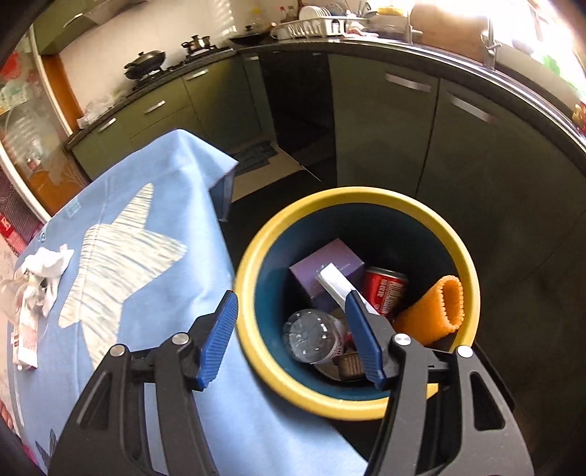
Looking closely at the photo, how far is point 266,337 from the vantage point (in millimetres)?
195

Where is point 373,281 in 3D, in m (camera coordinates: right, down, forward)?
(0.097, 0.049, 0.250)

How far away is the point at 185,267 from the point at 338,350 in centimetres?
18.4

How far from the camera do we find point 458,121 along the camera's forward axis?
12.89 inches

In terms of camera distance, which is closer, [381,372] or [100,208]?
[381,372]

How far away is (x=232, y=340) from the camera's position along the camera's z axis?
0.15 metres

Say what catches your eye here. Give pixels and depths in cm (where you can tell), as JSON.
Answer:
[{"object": "silver-white flat pack", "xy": [337, 286]}, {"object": "red drink can", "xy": [385, 293], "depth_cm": 24.0}, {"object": "orange ribbed sleeve", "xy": [436, 311], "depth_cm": 15.8}, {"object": "purple box", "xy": [319, 264]}, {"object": "clear plastic bottle", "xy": [315, 337]}]

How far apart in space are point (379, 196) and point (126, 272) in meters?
0.28

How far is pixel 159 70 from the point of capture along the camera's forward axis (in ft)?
3.29

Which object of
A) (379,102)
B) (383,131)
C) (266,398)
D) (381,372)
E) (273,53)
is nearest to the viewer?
(381,372)

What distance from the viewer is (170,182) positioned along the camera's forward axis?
237mm

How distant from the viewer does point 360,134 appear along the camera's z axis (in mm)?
664

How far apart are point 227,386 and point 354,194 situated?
0.724ft

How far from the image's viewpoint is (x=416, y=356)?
62 mm

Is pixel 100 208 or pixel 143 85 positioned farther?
pixel 143 85

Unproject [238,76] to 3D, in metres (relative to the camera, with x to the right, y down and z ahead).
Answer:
(-0.330, -1.047, 1.142)

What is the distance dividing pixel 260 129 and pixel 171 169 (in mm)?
1451

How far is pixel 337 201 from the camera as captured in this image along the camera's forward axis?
0.814 ft
